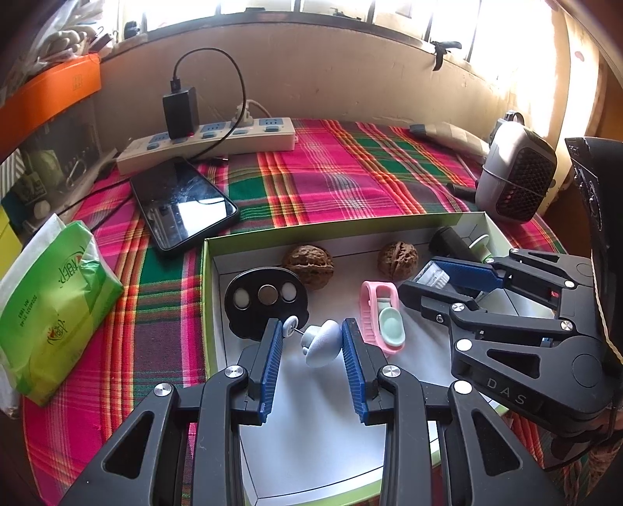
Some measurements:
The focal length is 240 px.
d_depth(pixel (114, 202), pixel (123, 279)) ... 2 in
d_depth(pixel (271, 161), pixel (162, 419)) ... 8 in
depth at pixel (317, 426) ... 4 in
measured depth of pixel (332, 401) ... 4 in
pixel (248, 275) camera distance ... 5 in
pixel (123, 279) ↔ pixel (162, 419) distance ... 6 in
